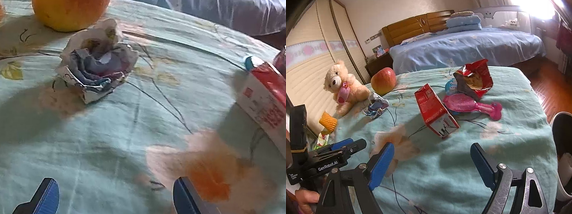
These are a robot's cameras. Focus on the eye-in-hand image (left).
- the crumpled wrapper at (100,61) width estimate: 0.055 meters
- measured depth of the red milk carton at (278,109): 0.162 meters
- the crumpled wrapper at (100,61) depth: 0.170 meters
